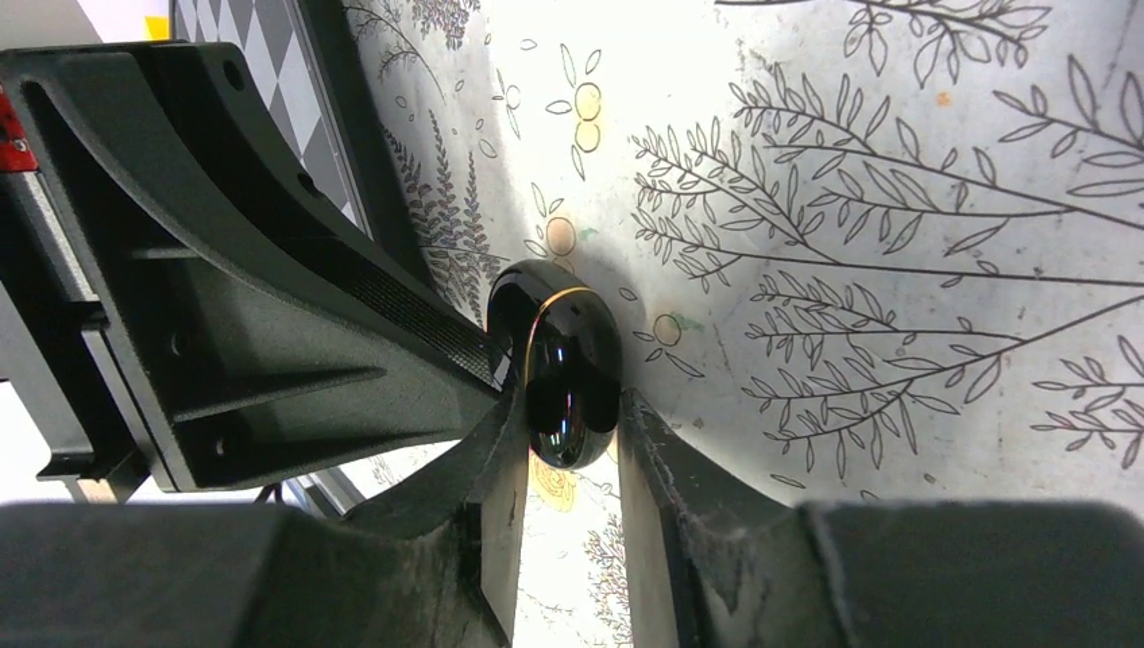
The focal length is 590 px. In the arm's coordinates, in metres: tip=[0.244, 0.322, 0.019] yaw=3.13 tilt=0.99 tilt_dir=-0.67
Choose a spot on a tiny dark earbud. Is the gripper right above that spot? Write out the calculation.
Tiny dark earbud: pixel (553, 327)
Spot straight below the gripper: (574, 402)
Error right in the image ~ 0.002 m
Error up in the image ~ 0.022 m
Image right, in the arm's axes = (cos(yaw), sin(yaw)) = (cos(3.13), sin(3.13)) = (-1.000, 0.012)
Image up, in the arm's axes = (-sin(yaw), cos(yaw)) = (-0.012, -1.000)
Move = error right * image right + error up * image up = 0.002 * (-1.000, 0.012) + 0.022 * (-0.012, -1.000) = (-0.002, -0.022) m
Goal = tip + move = (0.244, 0.322) + (-0.002, -0.022) = (0.242, 0.300) m
Distance to move = sqrt((-0.002)**2 + (-0.022)**2) = 0.022 m
Lined up (within 0.02 m)? 0.022 >= 0.02, so no
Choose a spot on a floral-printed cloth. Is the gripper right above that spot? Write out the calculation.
Floral-printed cloth: pixel (827, 178)
Spot straight below the gripper: (574, 402)
Error right in the image ~ 0.052 m
Error up in the image ~ 0.058 m
Image right, in the arm's axes = (cos(yaw), sin(yaw)) = (cos(3.13), sin(3.13)) = (-1.000, 0.012)
Image up, in the arm's axes = (-sin(yaw), cos(yaw)) = (-0.012, -1.000)
Move = error right * image right + error up * image up = 0.052 * (-1.000, 0.012) + 0.058 * (-0.012, -1.000) = (-0.053, -0.057) m
Goal = tip + move = (0.244, 0.322) + (-0.053, -0.057) = (0.191, 0.265) m
Distance to move = sqrt((-0.053)**2 + (-0.057)**2) = 0.078 m
Lined up (within 0.02 m)? 0.078 >= 0.02, so no
